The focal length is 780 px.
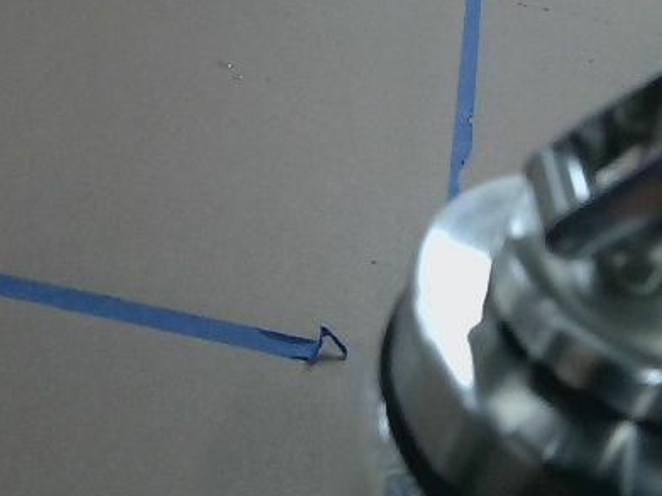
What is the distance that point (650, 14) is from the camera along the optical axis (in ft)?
1.765

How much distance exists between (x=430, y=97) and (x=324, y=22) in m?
0.089

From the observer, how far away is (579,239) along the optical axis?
142 millimetres

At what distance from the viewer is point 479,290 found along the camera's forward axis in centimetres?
15.4

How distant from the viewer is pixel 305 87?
1.349 feet

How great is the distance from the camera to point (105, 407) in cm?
26.0

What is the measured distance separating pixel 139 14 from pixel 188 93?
0.269 feet

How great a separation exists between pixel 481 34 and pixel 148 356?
310 millimetres

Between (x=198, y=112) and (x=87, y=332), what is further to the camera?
(x=198, y=112)

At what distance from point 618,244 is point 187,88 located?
0.964ft

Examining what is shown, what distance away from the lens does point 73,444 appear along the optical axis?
0.817 ft

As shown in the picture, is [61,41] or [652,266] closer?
[652,266]

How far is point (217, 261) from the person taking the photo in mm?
314

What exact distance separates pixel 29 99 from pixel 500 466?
1.007ft

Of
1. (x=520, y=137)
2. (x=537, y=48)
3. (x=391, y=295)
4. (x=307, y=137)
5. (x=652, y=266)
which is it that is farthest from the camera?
(x=537, y=48)

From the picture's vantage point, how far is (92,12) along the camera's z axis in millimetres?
435

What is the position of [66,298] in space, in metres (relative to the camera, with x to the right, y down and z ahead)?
(-0.097, 0.019, 0.289)

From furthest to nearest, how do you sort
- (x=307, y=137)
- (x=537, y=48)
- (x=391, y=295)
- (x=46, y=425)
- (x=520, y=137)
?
(x=537, y=48)
(x=520, y=137)
(x=307, y=137)
(x=391, y=295)
(x=46, y=425)

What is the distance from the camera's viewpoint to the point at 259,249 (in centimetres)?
32.2

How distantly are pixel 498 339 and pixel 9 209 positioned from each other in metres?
0.237

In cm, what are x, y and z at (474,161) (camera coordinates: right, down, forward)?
(7.1, -4.3, 38.6)

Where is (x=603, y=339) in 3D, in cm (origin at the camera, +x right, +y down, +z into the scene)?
(4.8, 1.6, 13.8)

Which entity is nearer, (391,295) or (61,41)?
(391,295)
